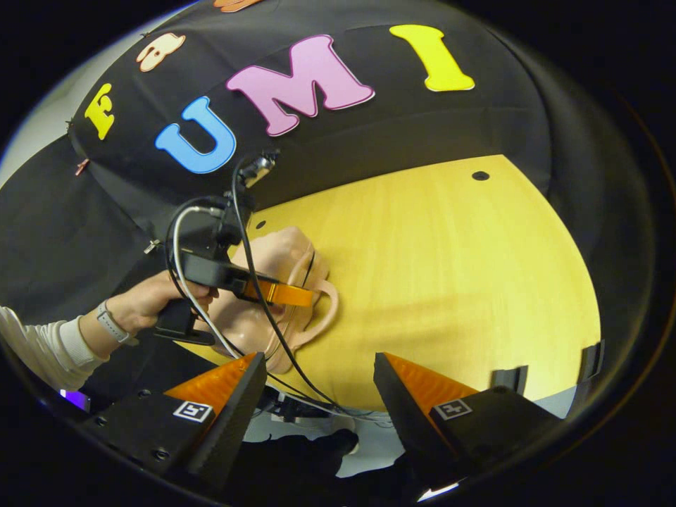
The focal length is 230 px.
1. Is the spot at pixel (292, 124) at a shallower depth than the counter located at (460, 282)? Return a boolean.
false
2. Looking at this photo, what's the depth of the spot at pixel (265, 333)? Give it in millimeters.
336
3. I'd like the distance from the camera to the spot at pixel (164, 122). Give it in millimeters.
489
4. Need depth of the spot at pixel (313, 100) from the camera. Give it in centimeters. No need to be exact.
51
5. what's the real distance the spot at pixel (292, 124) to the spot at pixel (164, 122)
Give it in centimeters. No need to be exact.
49
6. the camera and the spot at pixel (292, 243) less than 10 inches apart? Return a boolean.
false
